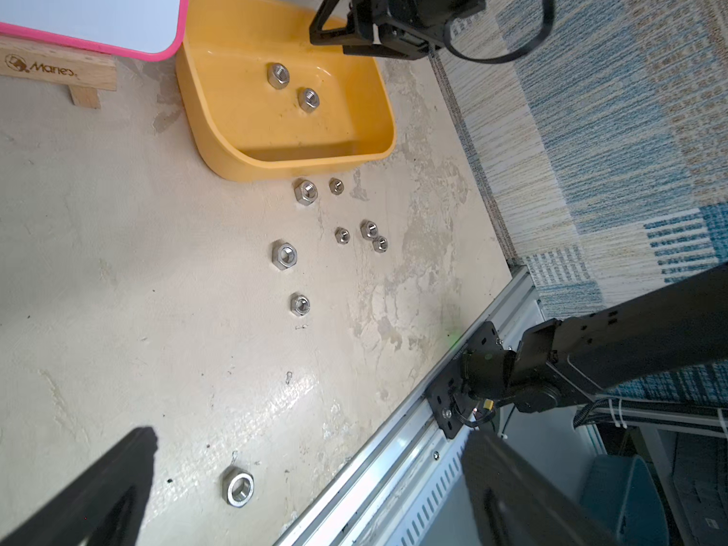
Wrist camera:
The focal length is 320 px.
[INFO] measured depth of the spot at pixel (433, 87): 61.4cm
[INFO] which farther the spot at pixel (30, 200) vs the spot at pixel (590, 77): the spot at pixel (590, 77)
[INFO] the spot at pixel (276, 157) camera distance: 34.5cm
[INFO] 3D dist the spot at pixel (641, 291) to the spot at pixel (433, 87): 48.6cm
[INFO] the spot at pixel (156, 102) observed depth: 27.0cm
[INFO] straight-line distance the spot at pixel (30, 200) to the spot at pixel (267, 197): 19.5cm
